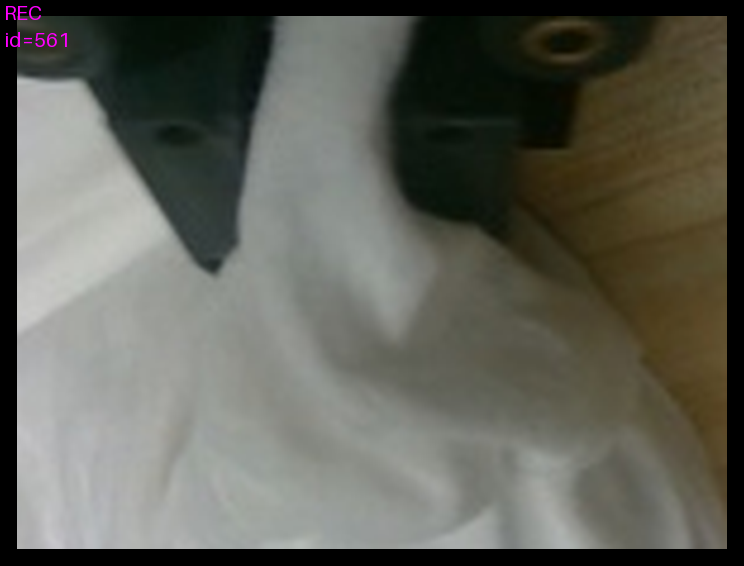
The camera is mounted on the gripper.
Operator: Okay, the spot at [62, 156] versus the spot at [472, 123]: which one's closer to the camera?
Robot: spot at [472, 123]
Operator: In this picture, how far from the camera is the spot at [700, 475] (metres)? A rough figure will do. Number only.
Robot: 0.10
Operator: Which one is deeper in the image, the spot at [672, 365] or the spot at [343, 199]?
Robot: spot at [672, 365]
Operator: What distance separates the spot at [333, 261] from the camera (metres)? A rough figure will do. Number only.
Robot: 0.09
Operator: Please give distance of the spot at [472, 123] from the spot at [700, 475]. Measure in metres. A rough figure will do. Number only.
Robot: 0.05
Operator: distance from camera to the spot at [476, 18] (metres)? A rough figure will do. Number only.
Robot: 0.08
